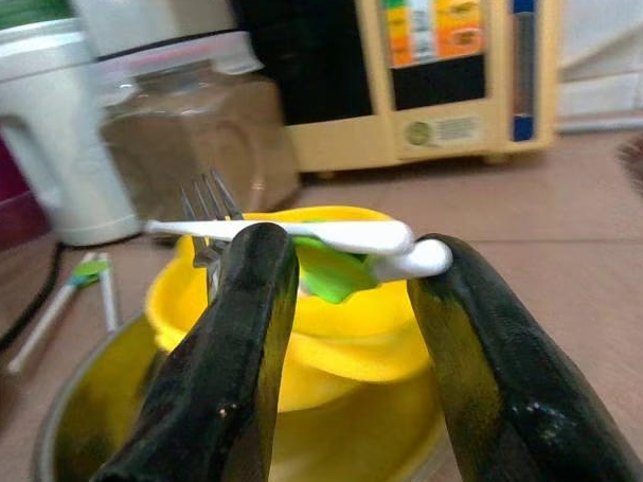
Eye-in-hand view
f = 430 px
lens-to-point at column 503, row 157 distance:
35.9 cm
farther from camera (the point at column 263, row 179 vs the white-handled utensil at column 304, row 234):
the point at column 263, row 179
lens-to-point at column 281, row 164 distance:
35.1 cm
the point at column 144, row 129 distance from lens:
29.6 cm
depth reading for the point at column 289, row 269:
8.7 cm
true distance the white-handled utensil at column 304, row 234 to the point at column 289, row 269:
1.8 cm
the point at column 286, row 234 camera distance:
9.3 cm
